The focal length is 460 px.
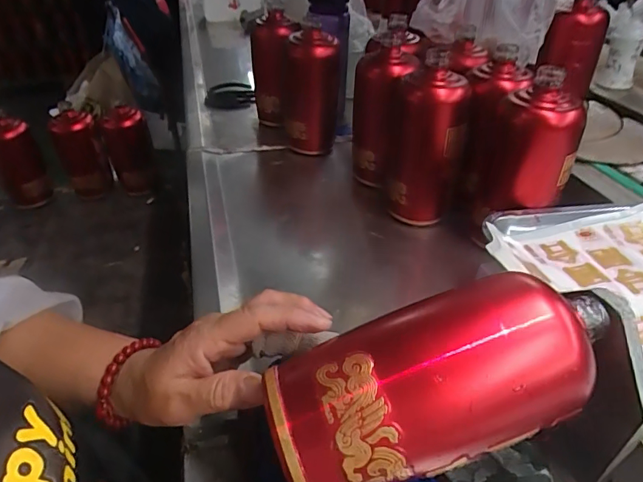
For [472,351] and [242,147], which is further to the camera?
[242,147]

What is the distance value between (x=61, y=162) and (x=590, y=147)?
0.956m

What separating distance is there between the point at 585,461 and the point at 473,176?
34.0 centimetres

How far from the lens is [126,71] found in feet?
4.773

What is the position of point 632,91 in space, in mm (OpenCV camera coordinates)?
(567, -271, 835)

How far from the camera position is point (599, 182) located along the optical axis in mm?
599

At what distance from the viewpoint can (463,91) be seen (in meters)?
0.488

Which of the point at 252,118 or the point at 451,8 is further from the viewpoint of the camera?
the point at 252,118

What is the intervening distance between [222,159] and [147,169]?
0.277 metres

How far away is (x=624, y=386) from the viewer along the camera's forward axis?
0.254 m

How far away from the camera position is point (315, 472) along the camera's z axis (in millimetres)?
214

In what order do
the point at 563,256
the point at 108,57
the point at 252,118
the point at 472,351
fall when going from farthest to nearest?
the point at 108,57
the point at 252,118
the point at 563,256
the point at 472,351

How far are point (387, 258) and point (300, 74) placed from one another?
11.99 inches

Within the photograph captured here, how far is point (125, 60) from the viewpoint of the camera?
1.455 meters

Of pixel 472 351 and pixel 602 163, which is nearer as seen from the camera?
pixel 472 351

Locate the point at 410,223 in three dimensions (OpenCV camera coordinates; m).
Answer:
(0.107, -0.021, 0.553)

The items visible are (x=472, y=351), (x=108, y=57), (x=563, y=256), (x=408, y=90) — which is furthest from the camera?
(x=108, y=57)

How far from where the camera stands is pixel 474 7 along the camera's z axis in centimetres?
58.9

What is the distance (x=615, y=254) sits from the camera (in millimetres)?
426

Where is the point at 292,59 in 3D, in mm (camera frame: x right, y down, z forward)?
(-42, -258, 656)

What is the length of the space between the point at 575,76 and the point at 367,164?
0.382 meters

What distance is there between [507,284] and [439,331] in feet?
0.152

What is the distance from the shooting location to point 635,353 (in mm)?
250
